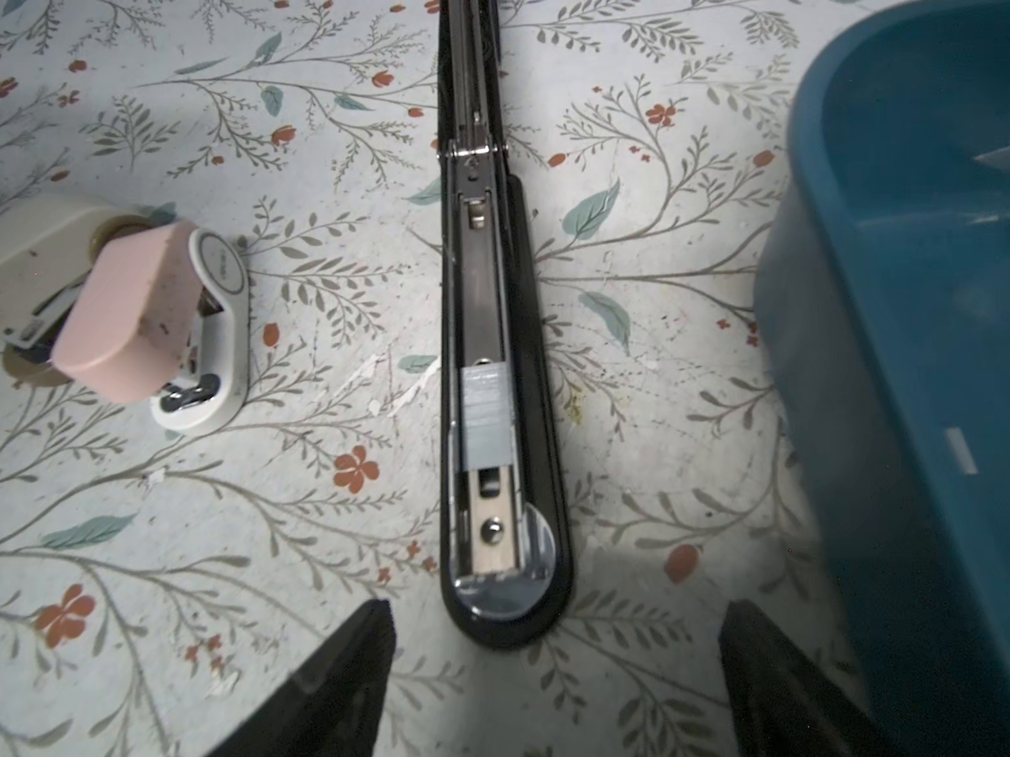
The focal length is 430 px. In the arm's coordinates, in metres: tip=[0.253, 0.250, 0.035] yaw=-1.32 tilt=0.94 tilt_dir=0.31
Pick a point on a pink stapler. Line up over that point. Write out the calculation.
Pink stapler: pixel (143, 314)
Spot straight below the gripper: (559, 622)
Offset right in the image: about -0.113 m
Offset up in the image: about 0.072 m
Image right, in the arm's axes = (cos(yaw), sin(yaw)) = (cos(-1.32), sin(-1.32)) = (0.248, -0.969)
Image up, in the arm's axes = (-sin(yaw), cos(yaw)) = (0.969, 0.248)
Move = offset right * image right + offset up * image up = -0.113 * (0.248, -0.969) + 0.072 * (0.969, 0.248) = (0.042, 0.127) m
Target = tip + move = (0.253, 0.250) + (0.042, 0.127) = (0.295, 0.377) m
Distance to move = sqrt(0.042^2 + 0.127^2) = 0.134 m
Lined up before the move (within 0.02 m)? 0.134 >= 0.02, so no
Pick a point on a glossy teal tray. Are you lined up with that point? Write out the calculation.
Glossy teal tray: pixel (901, 402)
Spot straight below the gripper: (559, 622)
Offset right in the image: about 0.058 m
Offset up in the image: about 0.029 m
Image right, in the arm's axes = (cos(yaw), sin(yaw)) = (cos(-1.32), sin(-1.32)) = (0.248, -0.969)
Image up, in the arm's axes = (-sin(yaw), cos(yaw)) = (0.969, 0.248)
Move = offset right * image right + offset up * image up = 0.058 * (0.248, -0.969) + 0.029 * (0.969, 0.248) = (0.042, -0.049) m
Target = tip + move = (0.253, 0.250) + (0.042, -0.049) = (0.295, 0.201) m
Distance to move = sqrt(0.042^2 + (-0.049)^2) = 0.065 m
Lined up (within 0.02 m)? 0.065 >= 0.02, so no
